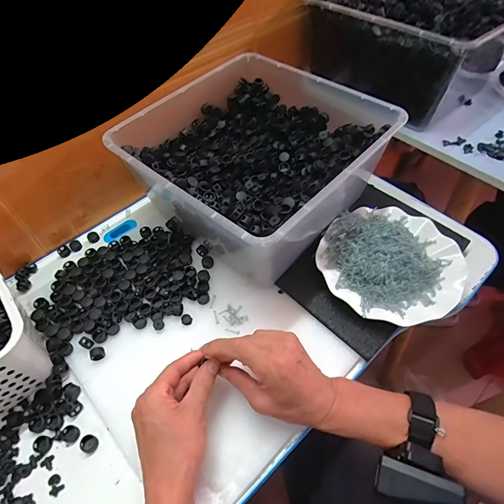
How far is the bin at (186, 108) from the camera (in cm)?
52.2
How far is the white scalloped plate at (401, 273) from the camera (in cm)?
48.0
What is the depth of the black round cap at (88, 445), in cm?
38.8
